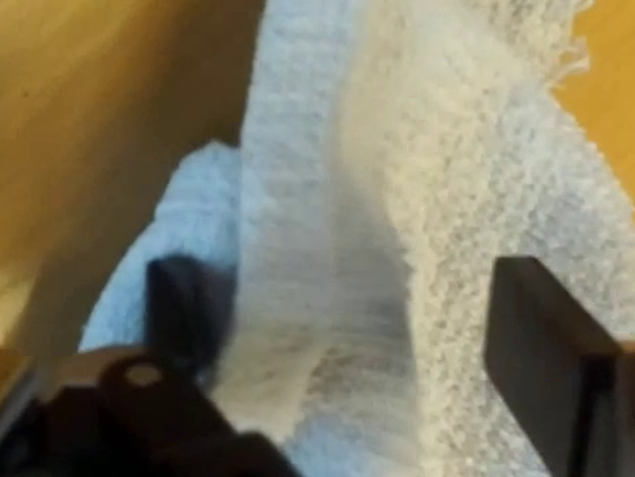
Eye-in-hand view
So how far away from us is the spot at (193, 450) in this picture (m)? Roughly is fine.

I'd estimate 0.10m.

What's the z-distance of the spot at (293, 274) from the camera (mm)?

Depth: 166mm.

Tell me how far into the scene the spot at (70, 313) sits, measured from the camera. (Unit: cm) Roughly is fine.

The spot at (70, 313) sits about 18cm away.

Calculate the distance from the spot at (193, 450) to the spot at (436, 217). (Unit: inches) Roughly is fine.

Somewhere around 4in.

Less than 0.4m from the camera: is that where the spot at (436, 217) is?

Yes.

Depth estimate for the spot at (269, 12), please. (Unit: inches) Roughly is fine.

About 6in.

